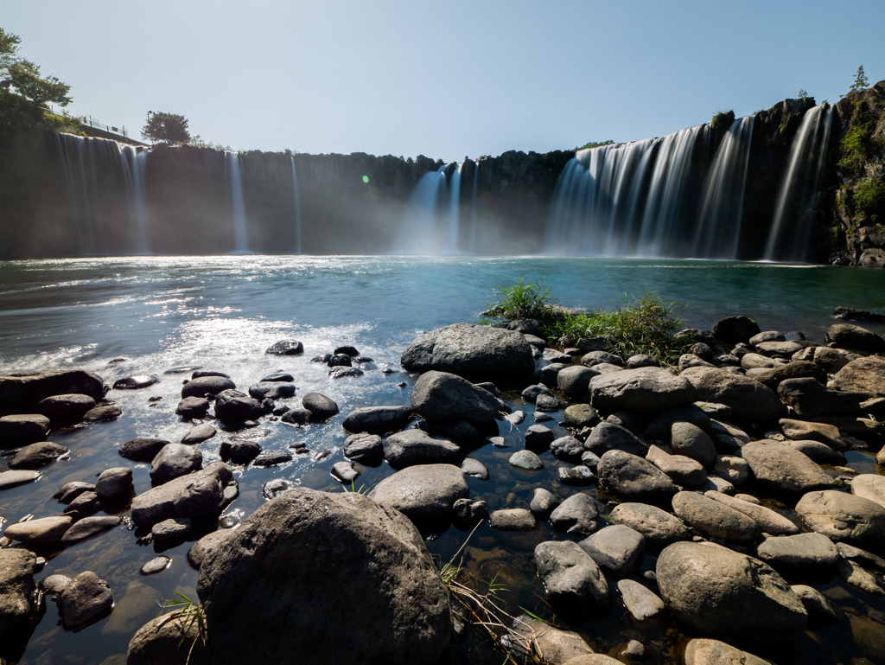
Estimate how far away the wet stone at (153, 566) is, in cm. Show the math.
Opposite edges: (141, 574), (169, 557)
Real size ≈ 19.3 cm
Size in the image = √((169 − 141)² + (574 − 557)²) = 33 px
Focal length ≈ 380 px
Depth = focal length × real size / size in the image = 380 × 19.3 / 33 = 222.2 cm
